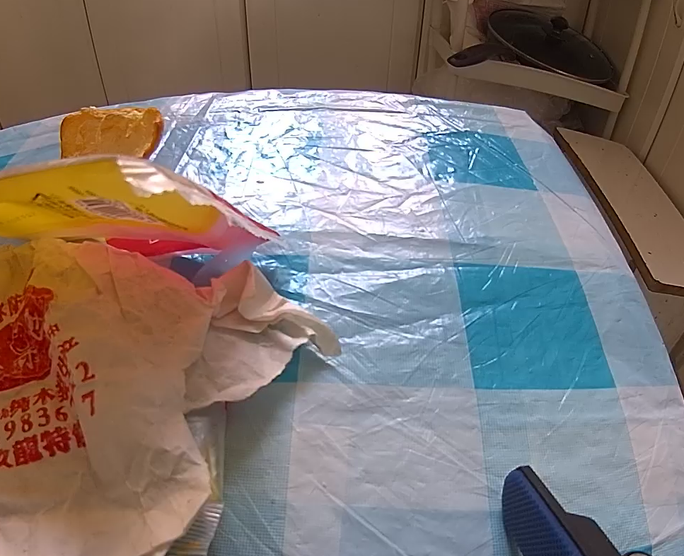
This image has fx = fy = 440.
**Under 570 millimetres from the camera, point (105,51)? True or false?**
False

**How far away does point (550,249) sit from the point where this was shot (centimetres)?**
The distance from the camera to point (550,249) is 17.3 centimetres.

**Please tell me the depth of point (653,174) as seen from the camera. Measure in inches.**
The estimated depth of point (653,174) from the camera is 24.3 inches.

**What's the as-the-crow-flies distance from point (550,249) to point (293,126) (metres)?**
The straight-line distance between point (550,249) and point (293,126) is 0.150 metres.

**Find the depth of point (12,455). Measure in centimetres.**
The camera is separated from point (12,455) by 7.9 centimetres.

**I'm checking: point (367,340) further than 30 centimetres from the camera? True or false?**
False

